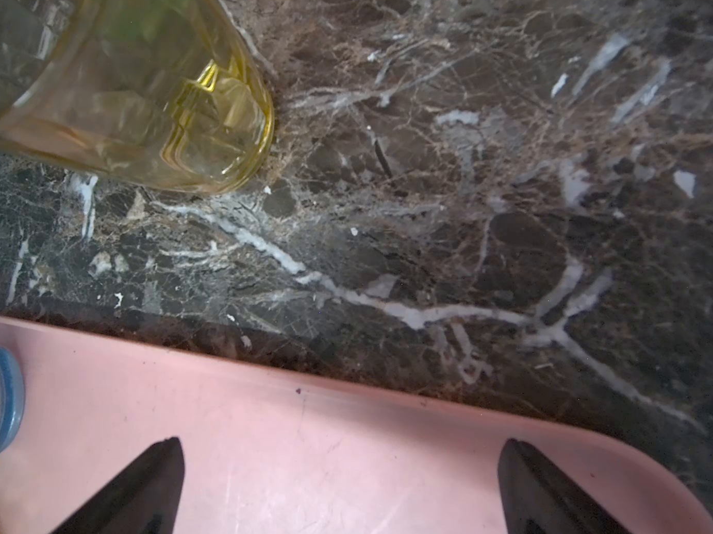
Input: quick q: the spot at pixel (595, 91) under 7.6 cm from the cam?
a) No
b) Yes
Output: a) No
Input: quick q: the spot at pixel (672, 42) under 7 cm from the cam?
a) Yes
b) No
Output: b) No
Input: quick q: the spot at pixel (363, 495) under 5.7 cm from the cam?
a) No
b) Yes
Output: a) No
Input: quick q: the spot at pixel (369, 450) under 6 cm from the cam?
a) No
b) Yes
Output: a) No
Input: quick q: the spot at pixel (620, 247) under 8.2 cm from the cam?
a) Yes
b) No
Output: b) No
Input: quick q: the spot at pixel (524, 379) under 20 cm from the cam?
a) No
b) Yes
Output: b) Yes
